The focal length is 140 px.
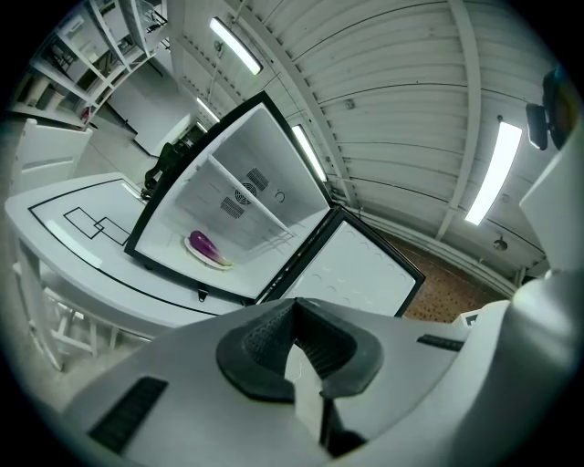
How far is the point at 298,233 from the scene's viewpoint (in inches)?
18.94

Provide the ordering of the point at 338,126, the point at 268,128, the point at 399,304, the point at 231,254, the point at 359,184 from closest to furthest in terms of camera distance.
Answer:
the point at 268,128 < the point at 399,304 < the point at 231,254 < the point at 338,126 < the point at 359,184

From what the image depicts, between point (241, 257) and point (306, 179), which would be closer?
point (306, 179)

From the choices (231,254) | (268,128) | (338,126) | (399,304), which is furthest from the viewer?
(338,126)

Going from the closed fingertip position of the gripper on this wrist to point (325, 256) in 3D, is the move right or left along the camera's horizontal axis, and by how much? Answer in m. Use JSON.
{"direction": "right", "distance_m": 0.095}

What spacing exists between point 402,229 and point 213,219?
113.94 inches

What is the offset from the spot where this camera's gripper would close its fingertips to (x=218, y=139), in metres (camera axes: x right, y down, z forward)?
(-0.152, -0.236, 0.112)

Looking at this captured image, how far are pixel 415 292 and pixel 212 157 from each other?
0.701 meters

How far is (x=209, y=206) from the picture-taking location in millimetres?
440

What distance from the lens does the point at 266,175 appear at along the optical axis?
19.89 inches

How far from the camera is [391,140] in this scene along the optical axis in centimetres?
138.0

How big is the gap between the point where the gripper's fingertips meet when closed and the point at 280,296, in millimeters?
334

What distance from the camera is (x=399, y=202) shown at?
7.129 ft

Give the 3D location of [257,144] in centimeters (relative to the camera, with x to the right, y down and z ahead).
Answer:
(-11.0, -27.9, 39.0)

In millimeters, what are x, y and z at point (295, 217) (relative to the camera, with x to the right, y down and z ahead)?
(12, -57, 535)

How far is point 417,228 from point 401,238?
0.380 metres

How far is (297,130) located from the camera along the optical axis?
6.391ft

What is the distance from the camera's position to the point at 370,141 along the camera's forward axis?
5.360 feet

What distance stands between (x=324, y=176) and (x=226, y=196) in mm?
2520

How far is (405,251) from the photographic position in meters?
2.322

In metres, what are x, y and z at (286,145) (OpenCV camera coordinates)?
(-0.016, -0.221, 0.318)

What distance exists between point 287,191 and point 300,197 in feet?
0.229

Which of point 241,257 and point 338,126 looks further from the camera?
point 338,126

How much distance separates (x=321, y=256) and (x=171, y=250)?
0.424 metres

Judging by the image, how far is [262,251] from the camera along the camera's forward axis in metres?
0.539

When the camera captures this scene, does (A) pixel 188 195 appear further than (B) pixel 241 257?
No

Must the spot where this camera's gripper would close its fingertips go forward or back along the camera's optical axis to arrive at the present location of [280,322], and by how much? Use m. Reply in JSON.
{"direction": "back", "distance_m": 0.026}
